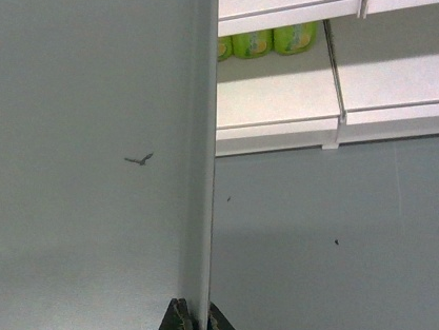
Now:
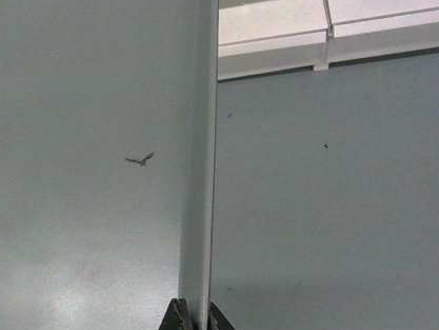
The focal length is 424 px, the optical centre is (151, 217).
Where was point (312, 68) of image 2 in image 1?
[320, 146]
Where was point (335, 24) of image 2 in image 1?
[347, 111]
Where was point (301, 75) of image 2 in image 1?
[309, 153]
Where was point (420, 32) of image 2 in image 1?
out of view
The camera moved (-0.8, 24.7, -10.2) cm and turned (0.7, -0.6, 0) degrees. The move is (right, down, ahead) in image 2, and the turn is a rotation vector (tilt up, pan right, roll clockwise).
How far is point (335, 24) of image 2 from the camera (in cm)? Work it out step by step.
Match in image 1: (347, 111)
Lens distortion: small
Corrected for the turn = (347, 111) rotated by (-0.7, 0.6, 0) degrees = (352, 116)
Parallax in y = 116 - 24 = 92 px
Pixels from centre = 116 - 217 = -101 px
Depth = (focal length * move down - pixels from centre * move ahead) / parallax = (424 * 24.7 - (-101) * (-10.2)) / 92 = (10472.8 - 1030.2) / 92 = 9442.6 / 92 = 102.6 cm
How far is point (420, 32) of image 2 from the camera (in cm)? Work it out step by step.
Match in image 1: out of view, so can't triangulate
Depth: about 103.0 cm
